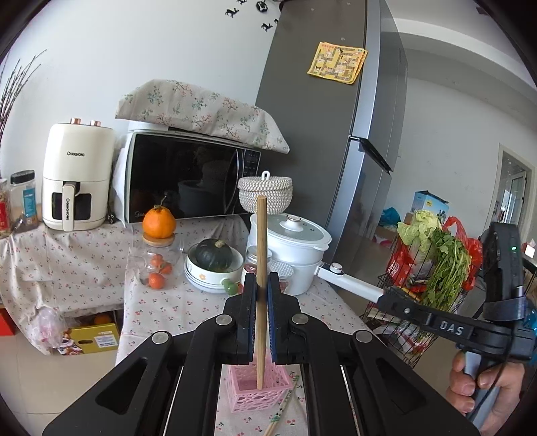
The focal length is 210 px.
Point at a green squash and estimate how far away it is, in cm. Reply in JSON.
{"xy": [213, 255], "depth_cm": 50.2}
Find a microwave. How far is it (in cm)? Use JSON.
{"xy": [187, 171], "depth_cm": 55.7}
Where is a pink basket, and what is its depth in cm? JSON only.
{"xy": [275, 389], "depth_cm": 20.2}
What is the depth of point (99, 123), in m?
0.398
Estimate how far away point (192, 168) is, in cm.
56.5
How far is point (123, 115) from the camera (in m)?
0.313
